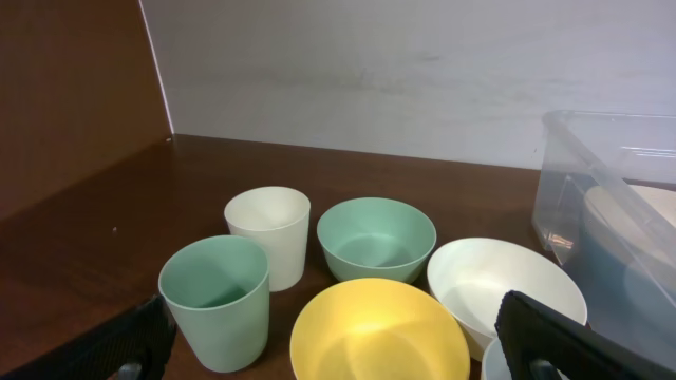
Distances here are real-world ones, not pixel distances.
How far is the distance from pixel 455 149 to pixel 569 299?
1.173 feet

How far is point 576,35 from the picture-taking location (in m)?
0.479

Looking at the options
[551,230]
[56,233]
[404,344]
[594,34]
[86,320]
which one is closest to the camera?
[404,344]

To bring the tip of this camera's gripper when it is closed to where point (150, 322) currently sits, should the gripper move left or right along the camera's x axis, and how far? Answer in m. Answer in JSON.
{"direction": "left", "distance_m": 0.046}

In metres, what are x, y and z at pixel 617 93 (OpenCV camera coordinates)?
(0.407, -0.143, 0.496)

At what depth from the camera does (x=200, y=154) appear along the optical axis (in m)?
0.644

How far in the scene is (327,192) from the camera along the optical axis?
0.510m

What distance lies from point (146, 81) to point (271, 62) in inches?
10.07

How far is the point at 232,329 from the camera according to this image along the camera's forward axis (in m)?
0.231

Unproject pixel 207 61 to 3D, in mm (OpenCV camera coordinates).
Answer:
(-249, -244, 643)

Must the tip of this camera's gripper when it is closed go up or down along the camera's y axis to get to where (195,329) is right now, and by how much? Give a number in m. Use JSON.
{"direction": "down", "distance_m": 0.059}

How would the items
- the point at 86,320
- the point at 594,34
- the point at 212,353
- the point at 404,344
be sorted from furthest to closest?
the point at 594,34, the point at 86,320, the point at 404,344, the point at 212,353

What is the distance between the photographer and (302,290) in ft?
1.111

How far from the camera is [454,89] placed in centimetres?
55.3

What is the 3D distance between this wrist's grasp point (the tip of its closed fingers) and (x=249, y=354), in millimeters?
198

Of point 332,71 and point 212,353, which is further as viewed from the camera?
point 332,71

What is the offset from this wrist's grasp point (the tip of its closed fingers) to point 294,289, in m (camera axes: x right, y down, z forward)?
(-0.044, 0.064, 0.245)

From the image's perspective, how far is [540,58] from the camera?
503 mm

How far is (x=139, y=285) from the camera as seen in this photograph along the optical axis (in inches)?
13.60

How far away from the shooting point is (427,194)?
19.88 inches

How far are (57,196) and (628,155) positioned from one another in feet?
2.521

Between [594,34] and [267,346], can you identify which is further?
[594,34]

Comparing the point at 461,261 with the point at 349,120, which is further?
the point at 349,120

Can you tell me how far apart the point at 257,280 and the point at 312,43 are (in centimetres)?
44.5

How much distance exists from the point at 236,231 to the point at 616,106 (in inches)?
22.24

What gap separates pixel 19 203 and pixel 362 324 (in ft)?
1.683

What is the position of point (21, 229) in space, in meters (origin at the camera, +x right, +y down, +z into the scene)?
(-0.406, 0.049, 0.434)
